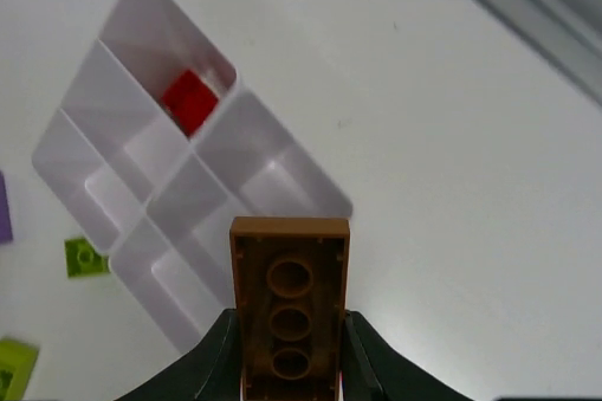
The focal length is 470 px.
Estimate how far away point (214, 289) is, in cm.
37.9
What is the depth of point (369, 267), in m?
0.37
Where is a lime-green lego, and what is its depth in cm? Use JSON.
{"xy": [7, 361], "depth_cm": 36.9}
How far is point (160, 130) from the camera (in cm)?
39.3
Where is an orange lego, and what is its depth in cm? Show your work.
Location: (289, 260)
Opposite edges: (236, 309), (344, 311)
Span in pixels = √((344 − 236)² + (311 − 309)²) = 108 px
Physical span ≈ 3.1 cm
Distance from the camera = focal length × physical span / span in pixels = 470 × 3.1 / 108 = 13.5 cm
